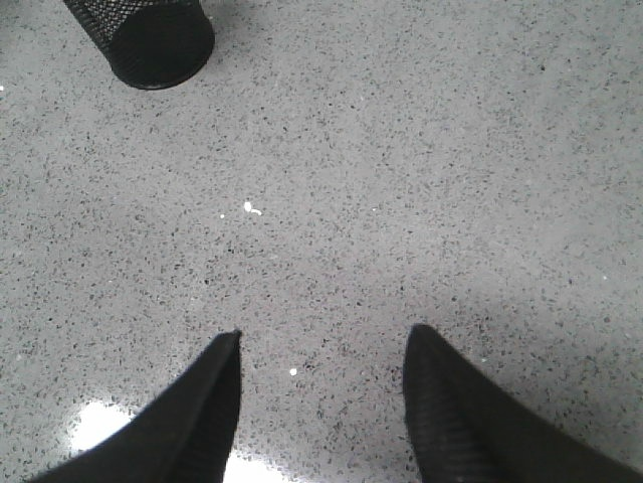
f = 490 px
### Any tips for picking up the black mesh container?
Pinch it gently by the rim or wall so the thin mesh doesn't bend.

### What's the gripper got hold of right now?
Nothing, the fingers are open with only bare speckled surface between them.

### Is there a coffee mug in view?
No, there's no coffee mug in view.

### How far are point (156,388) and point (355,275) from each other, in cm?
13.4

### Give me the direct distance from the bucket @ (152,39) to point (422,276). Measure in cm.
23.6

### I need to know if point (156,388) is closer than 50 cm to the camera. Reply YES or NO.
YES

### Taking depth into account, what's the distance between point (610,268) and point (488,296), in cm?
7.2

